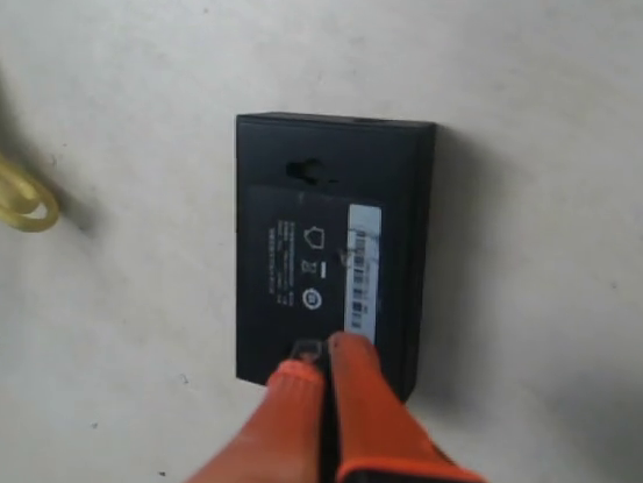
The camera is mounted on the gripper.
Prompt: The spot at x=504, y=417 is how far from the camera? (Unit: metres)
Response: 0.169 m

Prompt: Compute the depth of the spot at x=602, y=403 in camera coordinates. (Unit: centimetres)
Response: 15.5 cm

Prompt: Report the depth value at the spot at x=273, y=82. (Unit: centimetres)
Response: 17.9 cm

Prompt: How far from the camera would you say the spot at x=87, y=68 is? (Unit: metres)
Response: 0.216 m

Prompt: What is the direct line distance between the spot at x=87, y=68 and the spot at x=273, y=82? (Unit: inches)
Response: 3.2 in

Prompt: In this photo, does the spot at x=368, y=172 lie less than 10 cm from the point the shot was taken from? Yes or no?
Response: no

